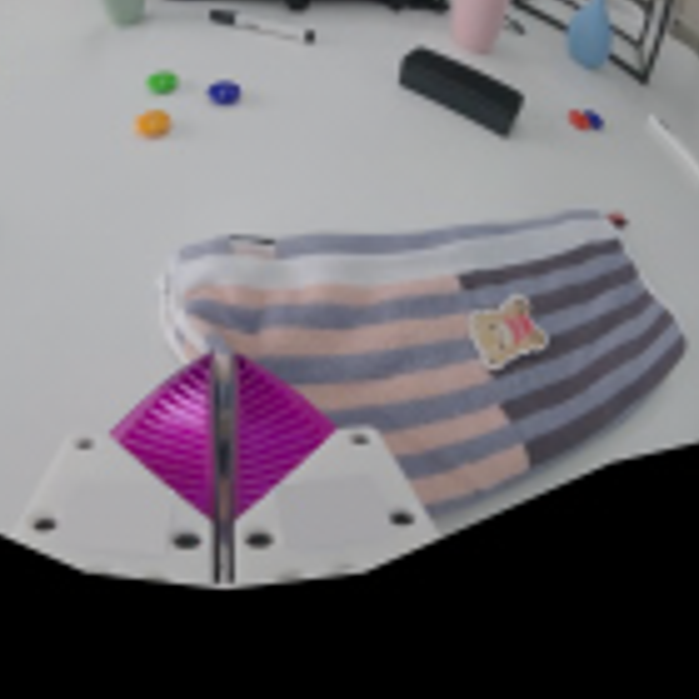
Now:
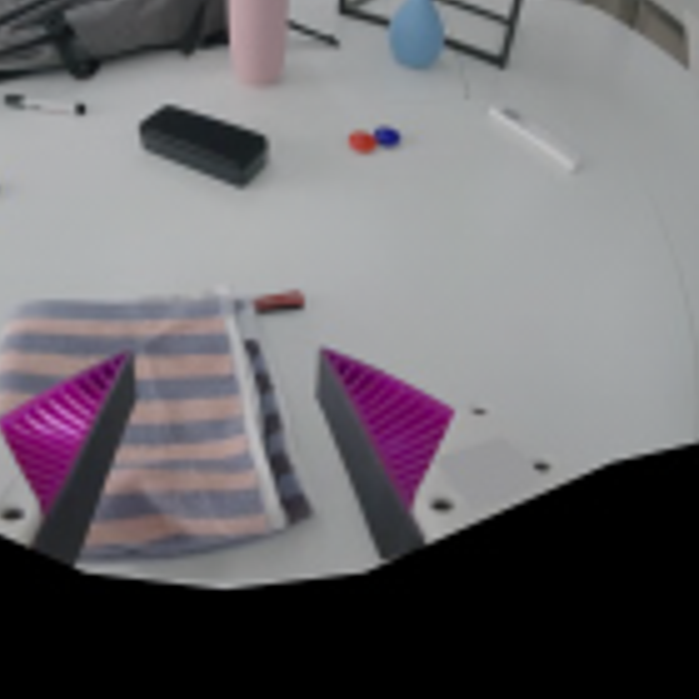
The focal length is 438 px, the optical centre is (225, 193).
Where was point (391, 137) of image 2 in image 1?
[597, 121]
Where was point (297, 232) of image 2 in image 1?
[558, 186]
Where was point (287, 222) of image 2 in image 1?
[548, 176]
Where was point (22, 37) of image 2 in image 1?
out of view
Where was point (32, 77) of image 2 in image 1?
out of view
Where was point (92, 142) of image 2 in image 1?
[336, 69]
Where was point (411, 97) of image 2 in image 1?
[594, 92]
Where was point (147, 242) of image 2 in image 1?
[439, 172]
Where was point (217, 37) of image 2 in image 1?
out of view
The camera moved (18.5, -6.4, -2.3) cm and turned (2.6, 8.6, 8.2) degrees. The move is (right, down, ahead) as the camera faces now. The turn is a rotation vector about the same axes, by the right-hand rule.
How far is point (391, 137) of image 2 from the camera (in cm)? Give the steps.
In image 1: (597, 121)
Lens distortion: too large to triangulate
Estimated depth: about 45.8 cm
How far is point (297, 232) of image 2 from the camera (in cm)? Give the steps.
In image 1: (558, 186)
Lens distortion: too large to triangulate
Estimated depth: about 37.1 cm
